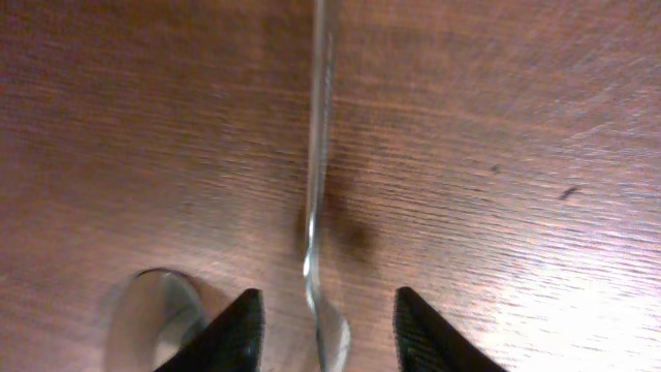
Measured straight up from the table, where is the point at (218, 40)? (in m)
0.000 meters
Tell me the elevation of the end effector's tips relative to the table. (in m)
0.018 meters
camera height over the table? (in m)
0.100 meters
